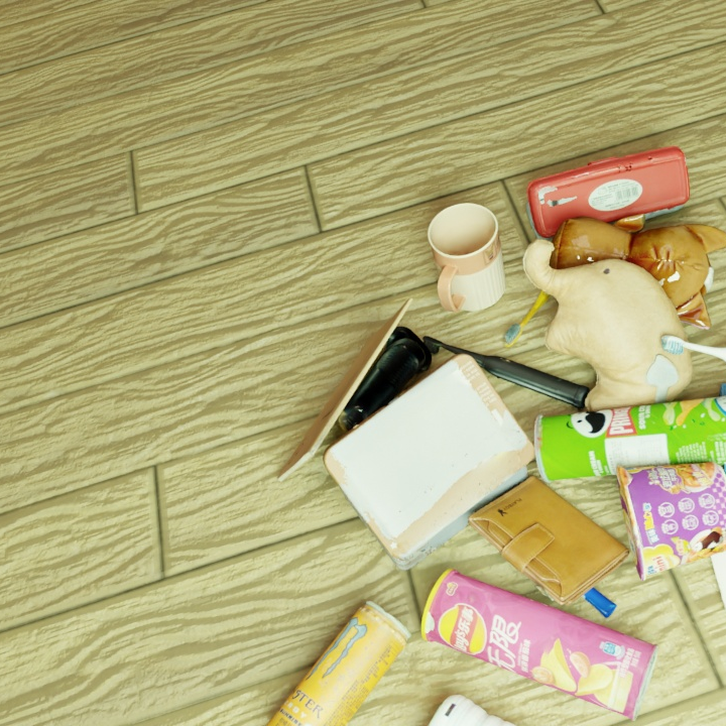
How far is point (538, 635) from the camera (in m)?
0.82
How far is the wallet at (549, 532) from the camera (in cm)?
91.5
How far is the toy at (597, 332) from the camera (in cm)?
99.1
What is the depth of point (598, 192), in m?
1.13
